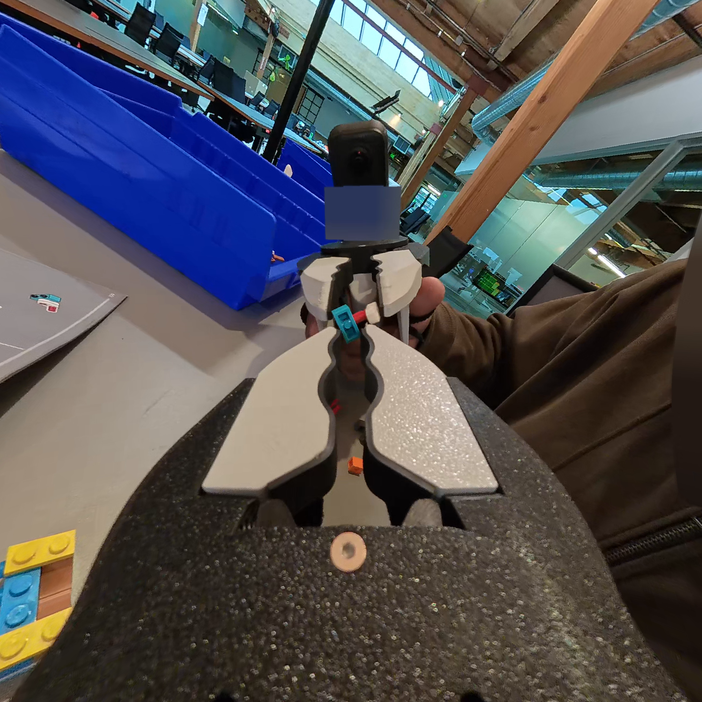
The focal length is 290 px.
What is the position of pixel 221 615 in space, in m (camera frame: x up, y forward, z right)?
(-0.038, 0.043, -0.019)

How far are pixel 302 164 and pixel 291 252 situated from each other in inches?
20.25

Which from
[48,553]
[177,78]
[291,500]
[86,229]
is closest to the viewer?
[291,500]

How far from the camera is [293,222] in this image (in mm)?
429

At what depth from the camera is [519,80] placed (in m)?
4.261

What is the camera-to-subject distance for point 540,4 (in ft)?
9.931

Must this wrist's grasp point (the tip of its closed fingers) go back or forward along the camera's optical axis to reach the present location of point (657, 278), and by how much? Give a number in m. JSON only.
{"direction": "forward", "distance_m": 0.131}

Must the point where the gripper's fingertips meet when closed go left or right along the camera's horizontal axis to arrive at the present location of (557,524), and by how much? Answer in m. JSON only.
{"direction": "right", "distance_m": 0.041}

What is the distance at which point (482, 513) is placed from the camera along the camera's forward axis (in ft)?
0.194

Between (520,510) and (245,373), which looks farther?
(245,373)

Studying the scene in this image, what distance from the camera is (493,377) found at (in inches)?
15.58

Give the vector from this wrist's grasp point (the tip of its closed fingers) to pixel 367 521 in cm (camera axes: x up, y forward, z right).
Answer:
(-12.3, 5.2, 1.2)

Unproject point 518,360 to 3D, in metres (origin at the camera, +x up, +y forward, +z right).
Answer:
(-0.012, 0.372, 0.212)

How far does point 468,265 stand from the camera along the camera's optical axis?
4.759m

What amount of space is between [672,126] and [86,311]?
3900 millimetres

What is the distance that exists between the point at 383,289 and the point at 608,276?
490.5 cm

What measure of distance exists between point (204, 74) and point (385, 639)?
5.797 meters

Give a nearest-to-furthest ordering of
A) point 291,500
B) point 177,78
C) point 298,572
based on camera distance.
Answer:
point 298,572 → point 291,500 → point 177,78

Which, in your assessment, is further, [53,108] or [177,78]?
[177,78]

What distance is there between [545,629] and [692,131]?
12.093 feet

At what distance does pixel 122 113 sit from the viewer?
0.227m

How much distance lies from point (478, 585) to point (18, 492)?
17.3cm

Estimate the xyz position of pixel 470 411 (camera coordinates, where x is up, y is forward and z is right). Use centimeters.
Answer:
(-1.7, 8.3, 3.4)

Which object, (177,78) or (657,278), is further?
(177,78)

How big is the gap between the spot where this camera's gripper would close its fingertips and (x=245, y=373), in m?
0.129

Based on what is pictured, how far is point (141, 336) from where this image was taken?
0.687ft

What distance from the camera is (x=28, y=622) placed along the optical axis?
0.294 feet
